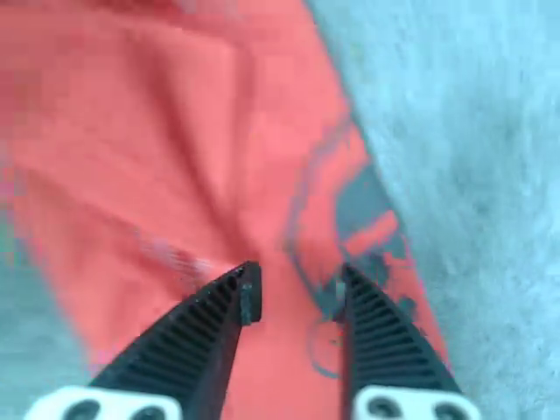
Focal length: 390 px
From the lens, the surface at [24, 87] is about one hundred thirty-seven millimetres away.
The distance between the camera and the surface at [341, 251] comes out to one hundred sixty-seven millimetres.
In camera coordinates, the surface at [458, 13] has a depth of one hundred forty-nine millimetres.
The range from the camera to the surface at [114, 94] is one hundred forty-one millimetres.
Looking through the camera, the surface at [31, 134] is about one hundred forty-one millimetres away.
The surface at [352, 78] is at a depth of one hundred fifty millimetres.
